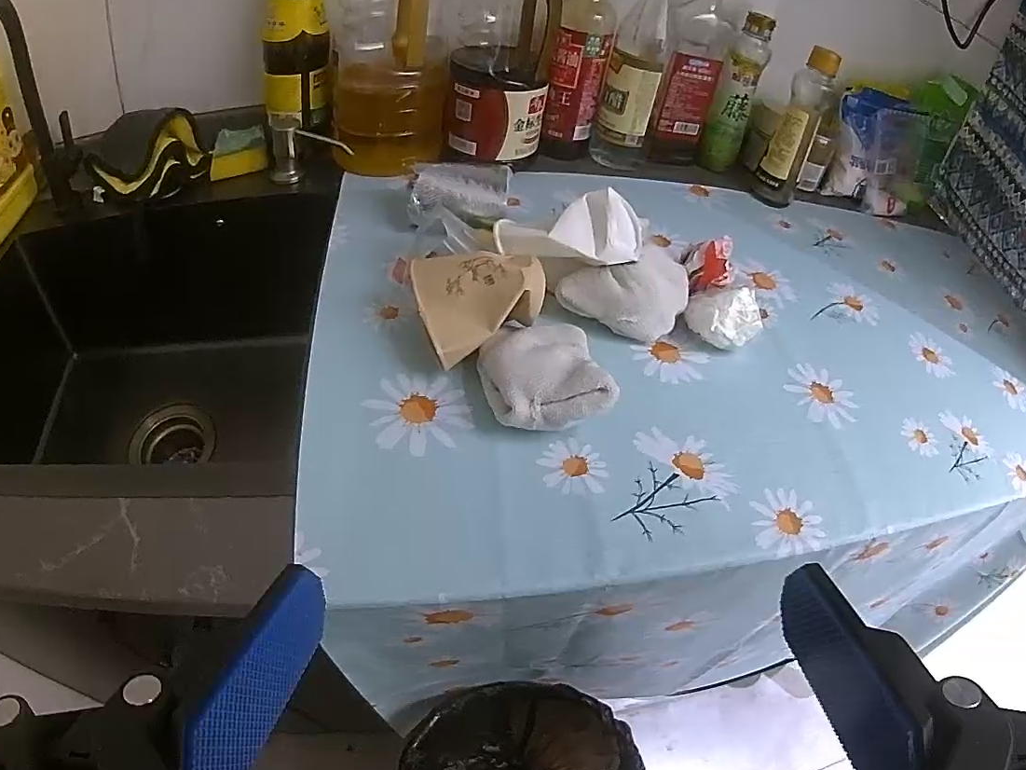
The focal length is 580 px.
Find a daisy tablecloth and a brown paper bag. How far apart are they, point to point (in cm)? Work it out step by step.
Daisy tablecloth: pixel (742, 433), depth ≈ 38.7 cm
Brown paper bag: pixel (466, 298), depth ≈ 35.2 cm
Gap in the image plane ≈ 20.4 cm
Depth gap = 38.7 - 35.2 = 3.5 cm
Total distance = √(gap in the image plane² + depth gap²) = √(20.4² + 3.5²) = 20.7 cm
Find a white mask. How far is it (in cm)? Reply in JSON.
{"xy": [599, 228], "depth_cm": 36.5}
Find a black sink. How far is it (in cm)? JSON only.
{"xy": [88, 350], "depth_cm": 53.7}
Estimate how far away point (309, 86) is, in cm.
45.8
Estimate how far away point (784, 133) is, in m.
0.55
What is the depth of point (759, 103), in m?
0.61
